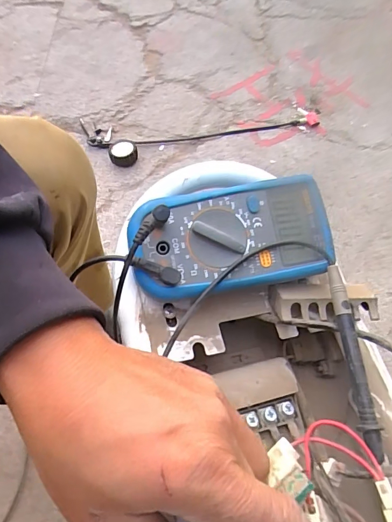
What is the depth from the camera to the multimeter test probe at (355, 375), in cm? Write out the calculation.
Edges: (330, 264), (379, 463)
Actual size parallel to the image plane ≈ 12.0 cm
Size in pixels = √((379 − 330)² + (463 − 264)²) = 205 px
Focal length ≈ 390 px
Distance = focal length × actual size / size in pixels = 390 × 12.0 / 205 = 22.8 cm
